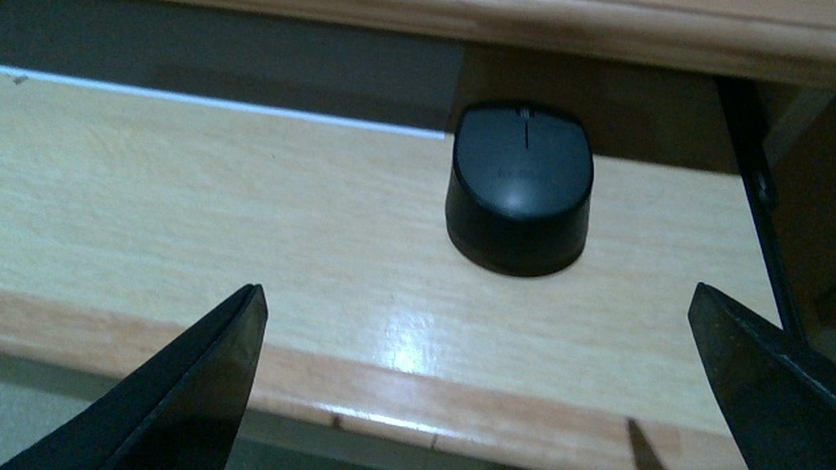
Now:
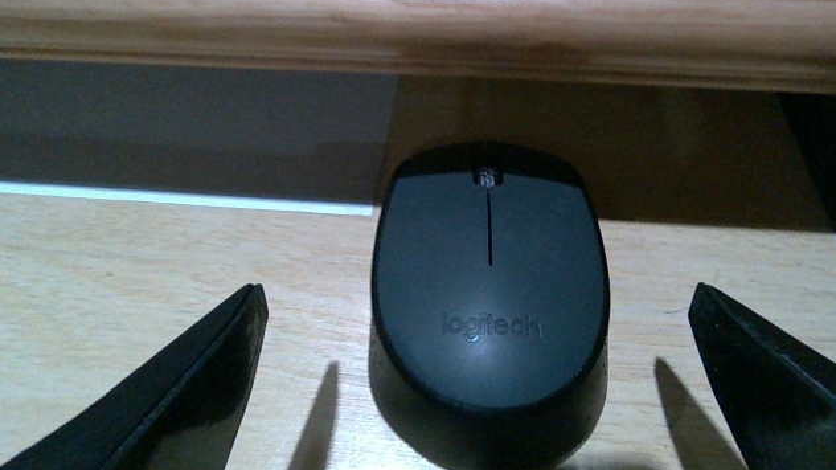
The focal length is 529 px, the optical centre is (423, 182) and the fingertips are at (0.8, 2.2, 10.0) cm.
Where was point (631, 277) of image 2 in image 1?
[608, 187]
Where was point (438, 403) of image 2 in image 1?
[493, 213]
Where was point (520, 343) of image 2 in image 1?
[541, 185]
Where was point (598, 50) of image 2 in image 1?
[601, 34]
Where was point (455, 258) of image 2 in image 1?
[505, 145]
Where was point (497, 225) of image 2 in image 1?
[531, 134]
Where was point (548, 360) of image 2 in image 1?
[556, 196]
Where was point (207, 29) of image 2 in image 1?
[384, 1]
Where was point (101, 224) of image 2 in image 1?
[263, 126]
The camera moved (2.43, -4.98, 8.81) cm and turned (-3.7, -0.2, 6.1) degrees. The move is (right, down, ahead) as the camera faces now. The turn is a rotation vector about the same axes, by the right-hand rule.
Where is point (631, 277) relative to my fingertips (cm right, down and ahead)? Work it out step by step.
In image 1: (608, 187)
Lens distortion: small
Corrected for the turn = (608, 187) rotated by (3.7, 0.2, -6.1) degrees = (608, 133)
Parallax in y = 133 - 277 = -144 px
Pixels from centre = 133 - 182 = -49 px
Depth = (focal length × move down - pixels from centre × move ahead) / parallax = (529 × (-4.98) - (-49) × 8.81) / (-144) = (-2634.42 - (-431.69)) / (-144) = -2202.73 / (-144) = 15.3 cm
Right of the camera = (x - centre x) × depth / focal length = (631 - 423) × 15.3 / 529 = 6.0 cm
Down from the camera = (y - centre y) × depth / focal length = (277 - 182) × 15.3 / 529 = 2.7 cm
From the fingertips = (right, down, depth) - fingertips = (6.0, 2.7, 15.3) - (0.8, 2.2, 10.0) = (5.2, 0.5, 5.3) cm
Between the fingers? no
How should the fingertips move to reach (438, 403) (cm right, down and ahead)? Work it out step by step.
In image 1: (493, 213)
Lens distortion: small
Corrected for the turn = (493, 213) rotated by (3.7, 0.2, -6.1) degrees = (496, 171)
Parallax in y = 171 - 403 = -232 px
Pixels from centre = 171 - 182 = -11 px
Depth = (focal length × move down - pixels from centre × move ahead) / parallax = (529 × (-4.98) - (-11) × 8.81) / (-232) = (-2634.42 - (-96.91)) / (-232) = -2537.51 / (-232) = 10.9 cm
Right of the camera = (x - centre x) × depth / focal length = (438 - 423) × 10.9 / 529 = 0.3 cm
Down from the camera = (y - centre y) × depth / focal length = (403 - 182) × 10.9 / 529 = 4.6 cm
From the fingertips = (right, down, depth) - fingertips = (0.3, 4.6, 10.9) - (0.8, 2.2, 10.0) = (-0.5, 2.4, 0.9) cm
Between the fingers? no
